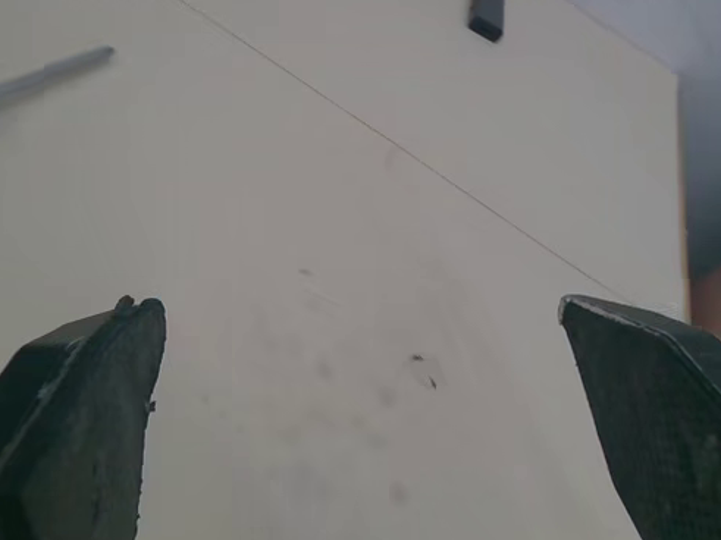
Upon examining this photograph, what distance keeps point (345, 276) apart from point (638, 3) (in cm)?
51.8

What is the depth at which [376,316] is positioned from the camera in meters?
0.239

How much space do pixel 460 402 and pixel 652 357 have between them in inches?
6.24

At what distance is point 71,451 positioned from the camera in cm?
6.0

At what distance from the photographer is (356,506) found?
188mm

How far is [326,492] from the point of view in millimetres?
187

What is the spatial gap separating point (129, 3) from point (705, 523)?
318 mm

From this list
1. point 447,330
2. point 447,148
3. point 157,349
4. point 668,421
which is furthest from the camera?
point 447,148

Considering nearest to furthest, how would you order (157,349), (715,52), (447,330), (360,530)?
(157,349), (360,530), (447,330), (715,52)

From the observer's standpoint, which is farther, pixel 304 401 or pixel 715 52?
pixel 715 52

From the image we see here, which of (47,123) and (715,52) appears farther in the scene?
(715,52)

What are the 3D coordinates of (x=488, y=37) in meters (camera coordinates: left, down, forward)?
(-0.099, -0.182, 0.454)

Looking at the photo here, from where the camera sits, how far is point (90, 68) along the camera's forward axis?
247mm

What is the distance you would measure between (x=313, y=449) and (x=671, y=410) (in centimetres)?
13.9

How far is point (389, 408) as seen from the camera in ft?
0.710

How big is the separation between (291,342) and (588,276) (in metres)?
0.186

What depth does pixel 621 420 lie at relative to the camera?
0.279 ft

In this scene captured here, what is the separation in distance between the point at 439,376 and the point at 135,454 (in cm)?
16.5

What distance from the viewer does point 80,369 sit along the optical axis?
0.216ft

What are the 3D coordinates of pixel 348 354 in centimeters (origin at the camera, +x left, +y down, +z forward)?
(0.5, 3.2, 22.3)

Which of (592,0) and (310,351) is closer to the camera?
(310,351)

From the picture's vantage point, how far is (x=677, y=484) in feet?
0.237

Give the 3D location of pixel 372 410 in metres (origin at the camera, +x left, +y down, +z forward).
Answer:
(-0.004, 0.051, 0.213)
